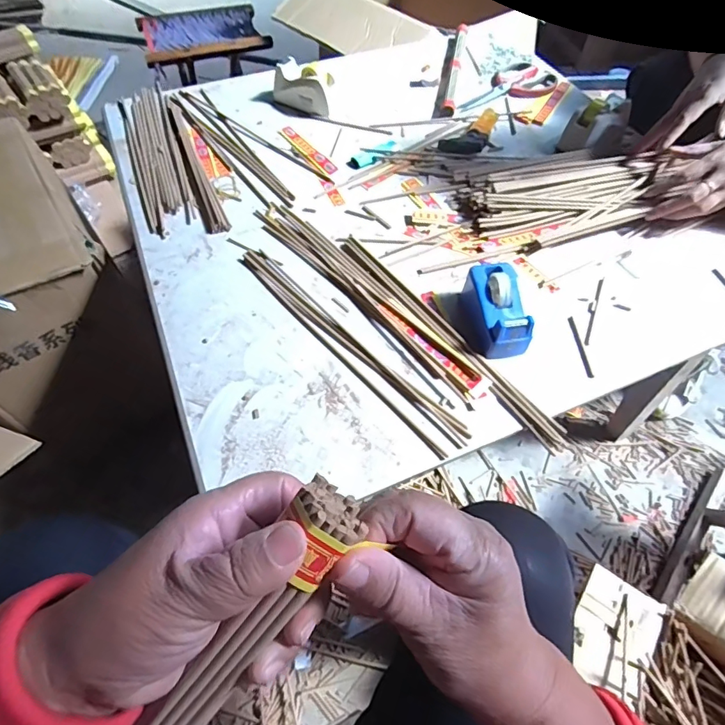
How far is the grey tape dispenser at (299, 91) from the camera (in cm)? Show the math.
Opposite edges: (275, 71), (334, 83)
Physical size ~ 10.1 cm
Size in pixels = sqrt((334 - 275)**2 + (83 - 71)**2) = 60 px
Focal length ~ 480 px
Depth = focal length * physical size / size in pixels = 480 * 10.1 / 60 = 80.8 cm
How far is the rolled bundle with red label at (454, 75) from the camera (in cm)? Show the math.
Opposite edges: (464, 24), (446, 115)
Physical size ~ 16.9 cm
Size in pixels = sqrt((464 - 446)**2 + (115 - 24)**2) = 93 px
Depth = focal length * physical size / size in pixels = 480 * 16.9 / 93 = 87.2 cm
